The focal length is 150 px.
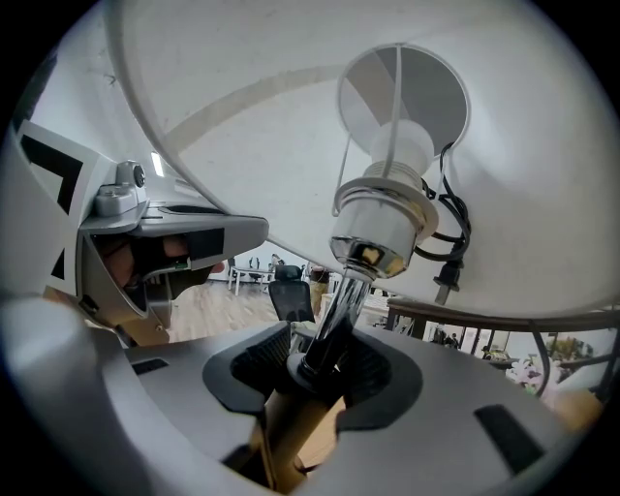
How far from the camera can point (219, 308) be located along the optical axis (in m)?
2.672

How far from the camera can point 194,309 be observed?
7.414 feet

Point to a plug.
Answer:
(447, 277)

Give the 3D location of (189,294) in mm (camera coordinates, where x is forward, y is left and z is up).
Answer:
(3004, 3149, -1135)

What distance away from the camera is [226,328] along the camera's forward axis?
1.943 m

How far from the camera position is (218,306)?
2.743 metres

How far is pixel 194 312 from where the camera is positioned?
2.137m

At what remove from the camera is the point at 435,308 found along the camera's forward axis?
1.781 feet

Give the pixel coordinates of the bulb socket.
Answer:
[382,218]

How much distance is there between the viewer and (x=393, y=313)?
27.04 inches

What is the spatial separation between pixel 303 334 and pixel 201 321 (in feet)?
7.233

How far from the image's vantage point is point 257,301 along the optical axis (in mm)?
3758

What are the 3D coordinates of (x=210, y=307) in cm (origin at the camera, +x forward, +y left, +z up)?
(258.1, 213.2, -121.2)
